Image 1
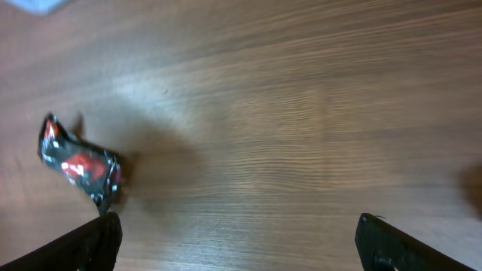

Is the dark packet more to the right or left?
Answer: Left
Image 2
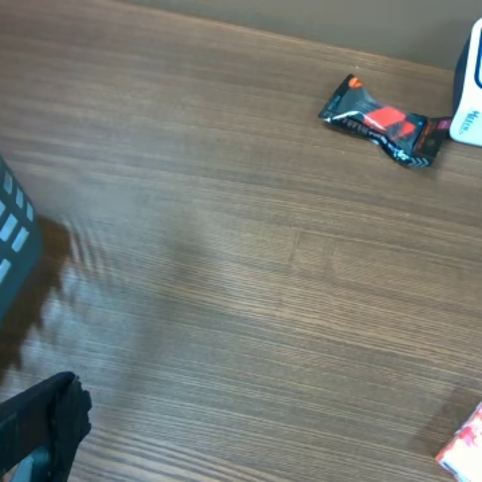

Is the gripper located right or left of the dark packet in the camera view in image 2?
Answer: Left
